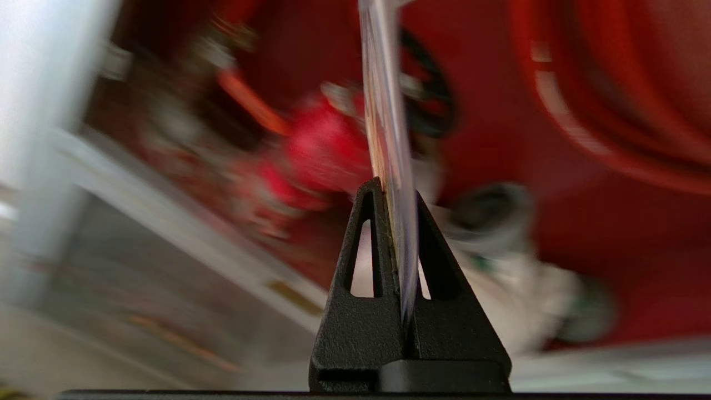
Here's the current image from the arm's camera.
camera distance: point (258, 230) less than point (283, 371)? yes
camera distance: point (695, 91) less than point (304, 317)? yes
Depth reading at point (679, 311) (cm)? About 44.8 centimeters from the camera.
